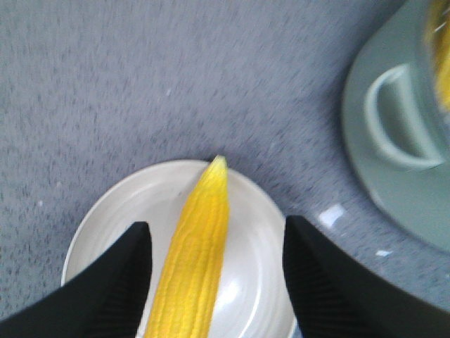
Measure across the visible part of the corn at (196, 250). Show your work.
Real size ≈ 4.1 cm
Edge pixels: (171, 244), (222, 258)
Size in pixels = √((222 - 171)² + (258 - 244)²) = 53 px
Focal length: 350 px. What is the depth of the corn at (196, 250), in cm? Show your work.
Distance from the camera = focal length × real size / size in pixels = 350 × 4.1 / 53 = 27.1 cm
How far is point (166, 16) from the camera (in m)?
0.362
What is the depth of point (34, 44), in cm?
34.3
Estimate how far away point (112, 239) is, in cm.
29.6
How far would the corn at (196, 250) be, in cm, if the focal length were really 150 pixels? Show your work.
Distance from the camera = focal length × real size / size in pixels = 150 × 4.1 / 53 = 11.6 cm
